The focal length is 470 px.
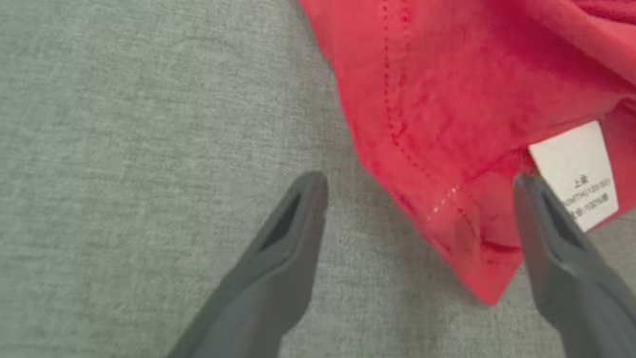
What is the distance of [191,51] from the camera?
6.37 inches

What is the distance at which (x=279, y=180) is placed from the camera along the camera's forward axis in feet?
0.471

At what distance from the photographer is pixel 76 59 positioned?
0.154 metres

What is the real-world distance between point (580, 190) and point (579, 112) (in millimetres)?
25

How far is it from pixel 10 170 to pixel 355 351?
102 millimetres

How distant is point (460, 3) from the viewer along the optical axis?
0.381 ft

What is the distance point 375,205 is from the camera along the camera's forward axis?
145mm

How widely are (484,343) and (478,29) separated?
0.296ft

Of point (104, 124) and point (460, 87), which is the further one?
point (104, 124)

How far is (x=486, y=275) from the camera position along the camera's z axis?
129 millimetres

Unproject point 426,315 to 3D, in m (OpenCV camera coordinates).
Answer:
(0.031, 0.040, 0.131)

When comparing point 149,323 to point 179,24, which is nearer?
point 149,323

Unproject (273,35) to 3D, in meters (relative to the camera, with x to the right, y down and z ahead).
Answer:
(-0.016, -0.052, 0.172)

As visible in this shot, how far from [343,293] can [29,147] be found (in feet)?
0.307

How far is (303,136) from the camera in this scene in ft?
0.500

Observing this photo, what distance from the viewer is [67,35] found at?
0.157 meters

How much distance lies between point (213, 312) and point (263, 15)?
12.9cm

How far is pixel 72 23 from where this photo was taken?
0.161 metres

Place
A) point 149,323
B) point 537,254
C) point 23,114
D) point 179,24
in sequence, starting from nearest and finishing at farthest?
point 537,254 → point 149,323 → point 23,114 → point 179,24

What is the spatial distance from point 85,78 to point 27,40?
22mm

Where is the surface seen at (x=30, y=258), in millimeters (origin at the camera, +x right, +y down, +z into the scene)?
(-69, 19, 125)

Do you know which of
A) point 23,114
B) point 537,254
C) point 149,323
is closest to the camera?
point 537,254
